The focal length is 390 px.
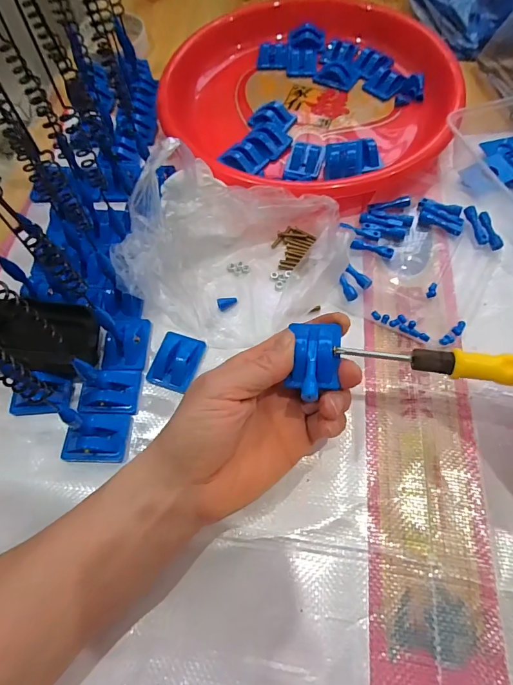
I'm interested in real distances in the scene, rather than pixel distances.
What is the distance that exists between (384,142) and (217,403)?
1.123ft

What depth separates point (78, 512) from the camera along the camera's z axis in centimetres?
22.8

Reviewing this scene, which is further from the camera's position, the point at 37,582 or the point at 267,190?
the point at 267,190

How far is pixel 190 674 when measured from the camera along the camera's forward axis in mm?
227

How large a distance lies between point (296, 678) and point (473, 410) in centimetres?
20.3

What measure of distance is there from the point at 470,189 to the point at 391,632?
1.179 ft

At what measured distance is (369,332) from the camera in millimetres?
313

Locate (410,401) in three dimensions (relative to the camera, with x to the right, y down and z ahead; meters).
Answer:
(0.112, 0.043, 0.286)

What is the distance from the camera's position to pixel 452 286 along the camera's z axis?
0.326 m

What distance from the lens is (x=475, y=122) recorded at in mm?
408

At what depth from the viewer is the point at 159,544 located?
0.220m

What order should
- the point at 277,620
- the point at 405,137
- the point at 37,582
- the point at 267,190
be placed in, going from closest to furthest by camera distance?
the point at 37,582 → the point at 277,620 → the point at 267,190 → the point at 405,137

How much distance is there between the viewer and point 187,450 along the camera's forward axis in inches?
8.49

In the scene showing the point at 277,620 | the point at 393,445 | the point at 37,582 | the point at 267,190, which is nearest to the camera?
the point at 37,582

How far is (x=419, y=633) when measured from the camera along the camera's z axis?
227 mm

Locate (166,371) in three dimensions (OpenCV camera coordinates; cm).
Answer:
(-6.8, 2.2, 29.9)

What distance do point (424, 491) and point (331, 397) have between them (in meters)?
0.097

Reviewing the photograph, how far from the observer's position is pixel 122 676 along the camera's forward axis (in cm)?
22.8

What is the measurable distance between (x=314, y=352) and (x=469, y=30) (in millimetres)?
456

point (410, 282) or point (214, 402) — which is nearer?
point (214, 402)

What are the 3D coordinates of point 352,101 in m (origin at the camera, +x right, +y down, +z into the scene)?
(0.105, -0.263, 0.430)

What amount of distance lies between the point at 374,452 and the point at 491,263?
0.195 metres

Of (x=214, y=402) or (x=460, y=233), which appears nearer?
(x=214, y=402)
